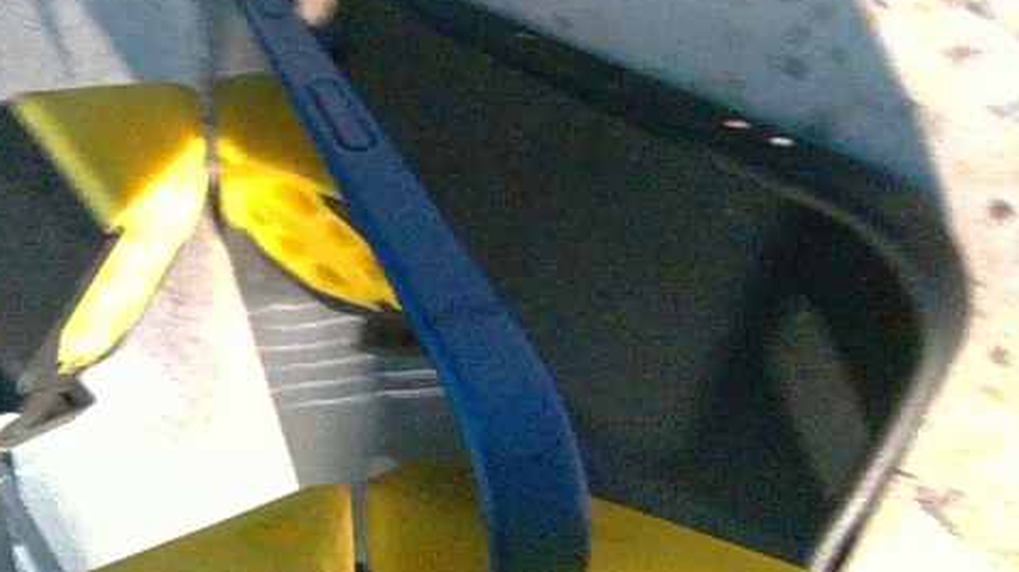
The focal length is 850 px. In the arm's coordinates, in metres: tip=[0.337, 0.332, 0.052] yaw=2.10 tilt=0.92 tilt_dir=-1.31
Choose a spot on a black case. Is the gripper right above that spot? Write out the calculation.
Black case: pixel (678, 231)
Spot straight below the gripper: (628, 437)
Gap right in the picture ≈ 0.007 m
Gap up in the picture ≈ 0.030 m
Picture right, in the arm's axes = (cos(yaw), sin(yaw)) = (cos(2.10), sin(2.10)) = (-0.505, 0.863)
Picture up, in the arm's axes = (-sin(yaw), cos(yaw)) = (-0.863, -0.505)
Move = gap right × picture right + gap up × picture up = 0.007 × (-0.505, 0.863) + 0.030 × (-0.863, -0.505) = (-0.029, -0.009) m
New position = tip + move = (0.337, 0.332) + (-0.029, -0.009) = (0.308, 0.323) m
Length of the move = √((-0.029)² + (-0.009)²) = 0.030 m
Lined up (within 0.02 m)? 0.030 ≥ 0.02, so no
